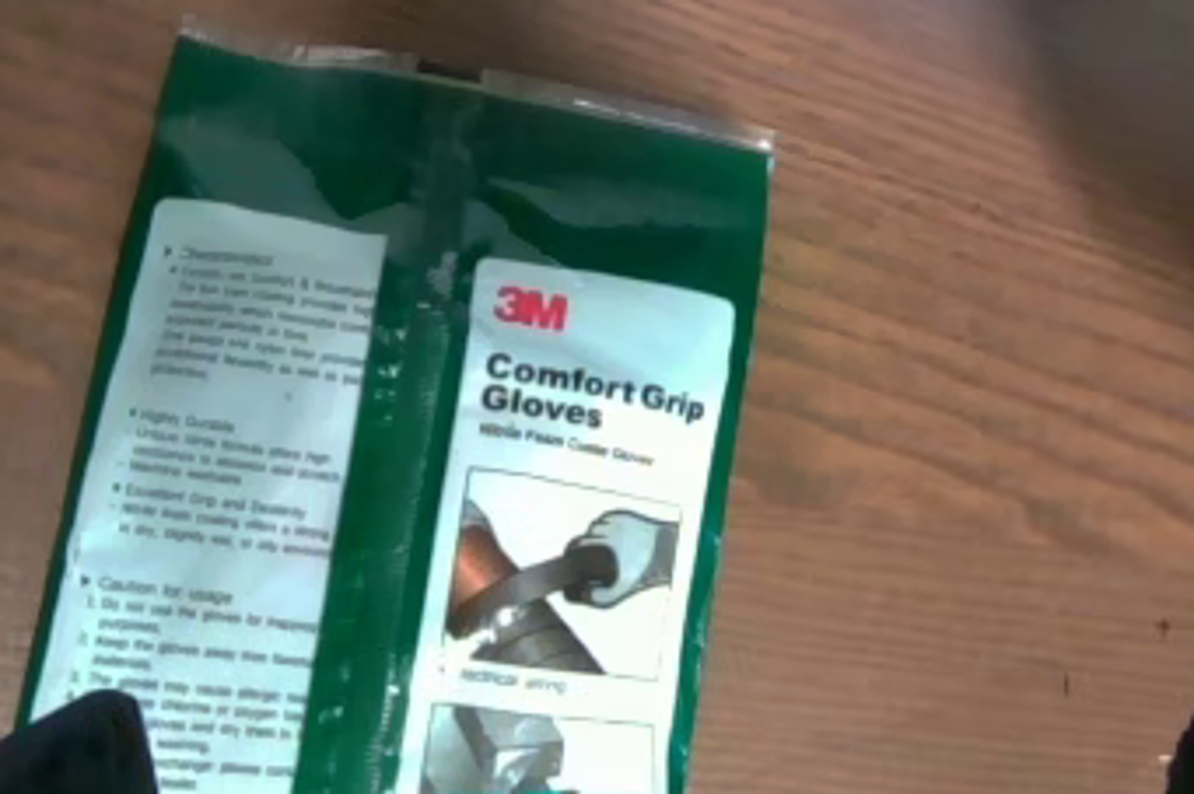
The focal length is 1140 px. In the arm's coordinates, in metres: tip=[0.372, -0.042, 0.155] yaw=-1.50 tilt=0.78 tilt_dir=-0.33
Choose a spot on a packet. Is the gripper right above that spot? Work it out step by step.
Packet: pixel (390, 547)
Spot straight below the gripper: (381, 685)
Error right in the picture: about 0.000 m
Error up in the picture: about 0.027 m
Picture right, in the arm's axes = (cos(yaw), sin(yaw)) = (cos(-1.50), sin(-1.50)) = (0.071, -0.997)
Picture up, in the arm's axes = (-sin(yaw), cos(yaw)) = (0.997, 0.071)
Move = error right * picture right + error up * picture up = 0.000 * (0.071, -0.997) + 0.027 * (0.997, 0.071) = (0.027, 0.002) m
Goal = tip + move = (0.372, -0.042) + (0.027, 0.002) = (0.399, -0.040) m
Length of the move = sqrt(0.027^2 + 0.002^2) = 0.027 m
Lined up (within 0.02 m)? 0.027 >= 0.02, so no
